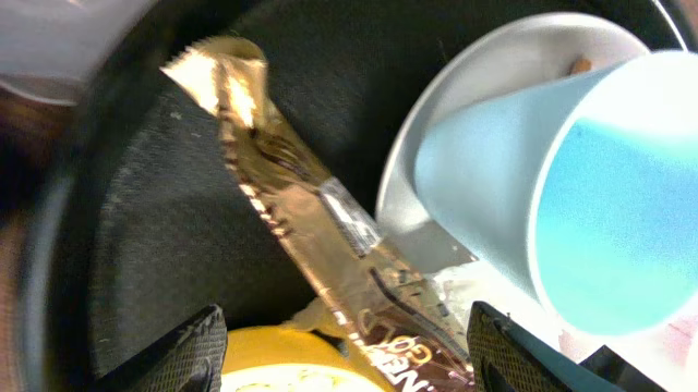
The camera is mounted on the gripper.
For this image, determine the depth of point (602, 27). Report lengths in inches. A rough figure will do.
7
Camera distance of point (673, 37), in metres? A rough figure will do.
0.18
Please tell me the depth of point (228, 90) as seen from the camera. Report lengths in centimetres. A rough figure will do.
11
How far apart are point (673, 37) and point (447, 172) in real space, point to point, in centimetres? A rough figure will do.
16
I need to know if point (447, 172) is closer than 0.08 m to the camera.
nope
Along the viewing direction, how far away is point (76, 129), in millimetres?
115
